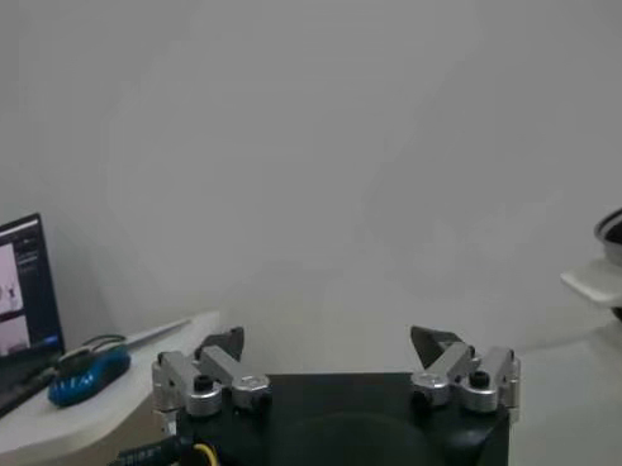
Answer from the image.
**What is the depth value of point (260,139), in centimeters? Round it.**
Approx. 69cm

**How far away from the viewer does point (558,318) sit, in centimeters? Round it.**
Approx. 64cm

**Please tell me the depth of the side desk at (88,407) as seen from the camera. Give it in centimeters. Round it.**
Approx. 39cm

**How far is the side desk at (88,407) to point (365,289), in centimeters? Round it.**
Approx. 43cm

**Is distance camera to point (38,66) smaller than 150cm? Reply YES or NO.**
YES

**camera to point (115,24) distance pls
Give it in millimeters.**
Approx. 705mm

